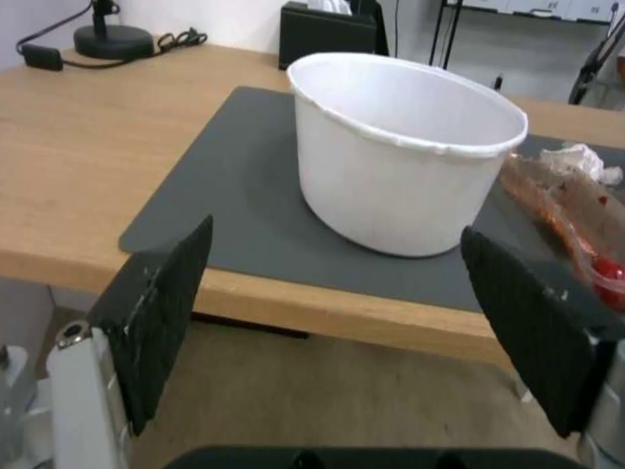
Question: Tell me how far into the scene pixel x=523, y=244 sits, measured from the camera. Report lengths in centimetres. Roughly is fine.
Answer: 33

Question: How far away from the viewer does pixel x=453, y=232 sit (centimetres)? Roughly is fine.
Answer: 29

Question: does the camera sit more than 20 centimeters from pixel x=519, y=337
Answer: No

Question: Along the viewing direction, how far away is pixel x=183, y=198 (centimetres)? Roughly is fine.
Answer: 32

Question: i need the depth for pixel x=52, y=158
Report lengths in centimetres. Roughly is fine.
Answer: 35

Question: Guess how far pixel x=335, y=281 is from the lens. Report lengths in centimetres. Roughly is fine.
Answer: 27

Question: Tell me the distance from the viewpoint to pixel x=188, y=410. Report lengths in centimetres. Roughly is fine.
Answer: 100

